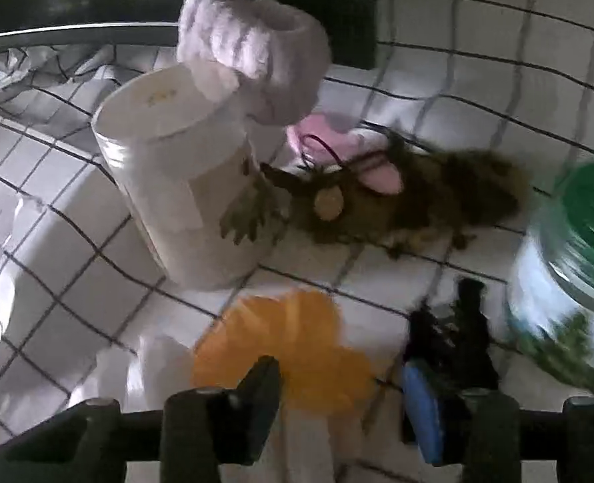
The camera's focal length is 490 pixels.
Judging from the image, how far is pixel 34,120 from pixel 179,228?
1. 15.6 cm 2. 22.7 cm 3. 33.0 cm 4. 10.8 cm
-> 2
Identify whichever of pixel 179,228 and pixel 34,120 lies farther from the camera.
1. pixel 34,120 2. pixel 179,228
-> 1
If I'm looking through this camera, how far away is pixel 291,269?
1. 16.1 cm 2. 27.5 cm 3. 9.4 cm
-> 2
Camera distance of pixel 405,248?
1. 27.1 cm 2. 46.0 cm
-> 1
